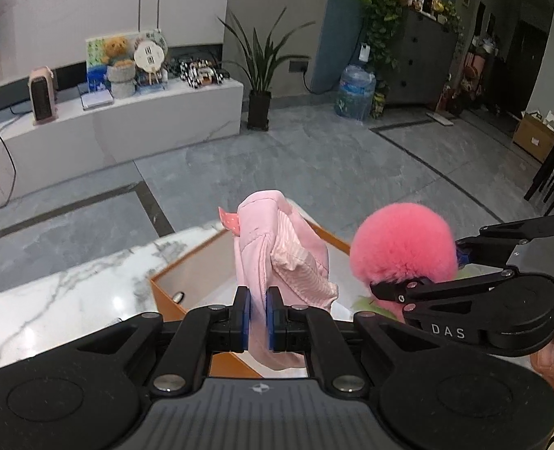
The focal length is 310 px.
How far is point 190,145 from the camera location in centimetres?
152.6

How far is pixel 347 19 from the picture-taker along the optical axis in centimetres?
186.9

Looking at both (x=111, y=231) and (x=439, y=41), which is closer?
(x=111, y=231)

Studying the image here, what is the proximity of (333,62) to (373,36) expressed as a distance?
39.9 cm

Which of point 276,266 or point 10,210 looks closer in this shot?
point 276,266

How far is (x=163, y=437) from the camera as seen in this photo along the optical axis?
0.141ft

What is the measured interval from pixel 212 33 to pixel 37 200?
1.25 metres

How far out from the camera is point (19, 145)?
3.000 feet

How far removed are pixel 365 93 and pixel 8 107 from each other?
225.6 cm

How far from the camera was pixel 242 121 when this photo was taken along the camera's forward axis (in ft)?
5.93

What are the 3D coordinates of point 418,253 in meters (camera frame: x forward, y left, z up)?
(0.180, -0.091, -0.018)

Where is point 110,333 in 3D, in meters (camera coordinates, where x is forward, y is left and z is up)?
(0.077, 0.049, -0.033)

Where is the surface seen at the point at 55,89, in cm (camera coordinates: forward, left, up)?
(113.8, 112.2, 69.5)

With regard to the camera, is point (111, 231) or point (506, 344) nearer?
point (506, 344)

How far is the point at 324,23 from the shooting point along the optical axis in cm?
180.3

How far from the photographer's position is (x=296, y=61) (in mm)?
1919

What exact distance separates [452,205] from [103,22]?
202.5 cm

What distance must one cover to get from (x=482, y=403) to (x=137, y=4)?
5.449 feet

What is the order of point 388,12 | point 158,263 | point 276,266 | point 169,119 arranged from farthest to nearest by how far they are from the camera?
point 388,12
point 169,119
point 158,263
point 276,266

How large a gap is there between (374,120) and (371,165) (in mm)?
794

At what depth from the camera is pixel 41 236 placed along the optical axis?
3.018 feet

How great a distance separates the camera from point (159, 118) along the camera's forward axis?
1316mm

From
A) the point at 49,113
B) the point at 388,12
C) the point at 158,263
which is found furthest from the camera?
the point at 388,12
